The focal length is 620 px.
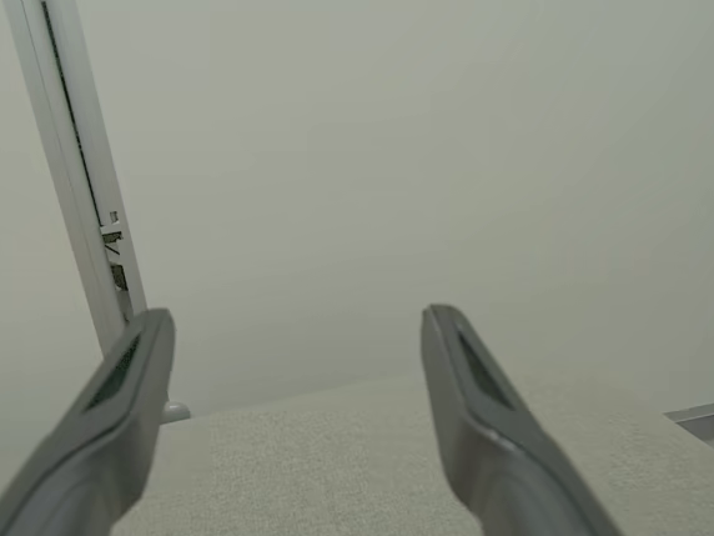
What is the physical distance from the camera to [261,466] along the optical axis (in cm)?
42.8

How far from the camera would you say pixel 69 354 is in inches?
28.47

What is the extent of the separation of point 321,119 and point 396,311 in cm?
26.6

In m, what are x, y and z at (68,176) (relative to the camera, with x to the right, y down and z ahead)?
(-0.328, -0.103, 0.666)

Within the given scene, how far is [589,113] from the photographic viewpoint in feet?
2.55

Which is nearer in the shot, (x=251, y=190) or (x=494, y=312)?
(x=251, y=190)

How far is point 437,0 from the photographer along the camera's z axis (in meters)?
0.69

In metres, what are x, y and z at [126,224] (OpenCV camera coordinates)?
(-0.271, -0.051, 0.703)

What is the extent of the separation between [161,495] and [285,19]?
19.78 inches

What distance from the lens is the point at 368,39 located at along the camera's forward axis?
2.270 ft

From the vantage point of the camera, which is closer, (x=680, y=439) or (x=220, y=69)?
(x=680, y=439)

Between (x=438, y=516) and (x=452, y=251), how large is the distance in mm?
470

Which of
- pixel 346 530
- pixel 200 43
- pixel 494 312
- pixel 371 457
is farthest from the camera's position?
pixel 494 312

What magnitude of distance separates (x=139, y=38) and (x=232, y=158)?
0.17 meters

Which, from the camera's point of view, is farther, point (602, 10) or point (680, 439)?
point (602, 10)

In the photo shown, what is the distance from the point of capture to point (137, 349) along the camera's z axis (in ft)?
0.31

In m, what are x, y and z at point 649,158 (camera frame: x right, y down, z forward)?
(0.367, -0.140, 0.812)

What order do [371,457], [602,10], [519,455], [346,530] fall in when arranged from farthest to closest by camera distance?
[602,10] > [371,457] > [346,530] > [519,455]

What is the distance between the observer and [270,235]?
0.74m

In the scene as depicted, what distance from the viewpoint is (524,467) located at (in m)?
0.08

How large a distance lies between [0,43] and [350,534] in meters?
0.59

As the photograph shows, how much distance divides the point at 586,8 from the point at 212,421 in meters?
0.62

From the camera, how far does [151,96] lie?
66.2 cm
